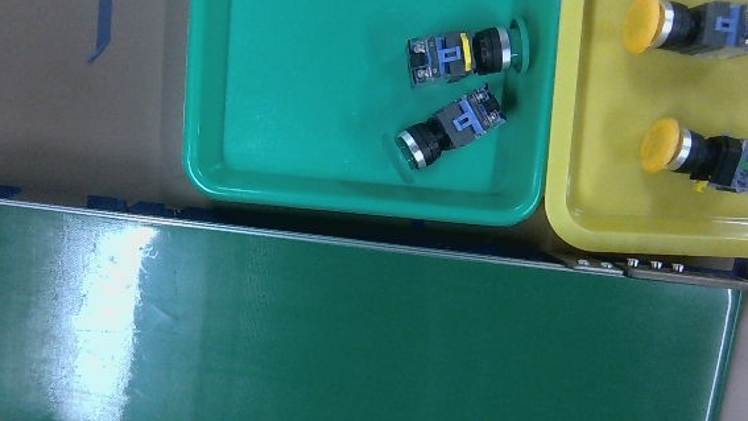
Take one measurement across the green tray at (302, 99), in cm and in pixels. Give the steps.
Physical span ≈ 24.8 cm
Opposite edges: (189, 57), (552, 78)
Apparent span = √((552 - 189)² + (78 - 57)²) = 364 px
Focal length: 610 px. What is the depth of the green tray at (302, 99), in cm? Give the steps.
Distance = focal length · physical span / apparent span = 610 · 24.8 / 364 = 41.6 cm
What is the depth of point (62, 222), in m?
0.396
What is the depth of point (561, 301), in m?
0.388
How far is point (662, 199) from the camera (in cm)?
44.3
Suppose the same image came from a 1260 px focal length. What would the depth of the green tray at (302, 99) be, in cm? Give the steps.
Distance = focal length · physical span / apparent span = 1260 · 24.8 / 364 = 85.8 cm
